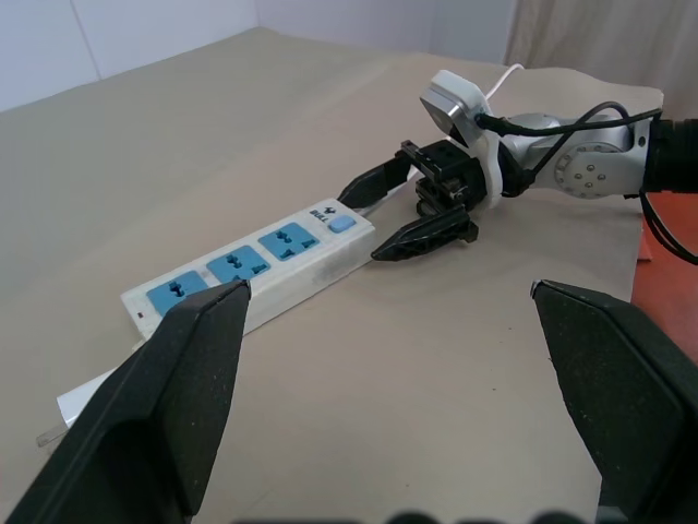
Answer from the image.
Checking: how far is pixel (357, 359) from my camera right now? Report lengths in centimetres. A rough figure will do.
28
Please compute the straight-line distance between pixel (304, 322) and pixel (51, 372). Report lengths in centimetres. A rough figure will do.
17
Pixel (51, 372): less than 20 centimeters from camera?
nope
Tell me how much more distant pixel (347, 107) is than pixel (592, 170). Report lengths in centimetres. A rough figure will do.
25
Give me the range from the camera to pixel (304, 322). Report lengths in centimetres. A rough figure will do.
31
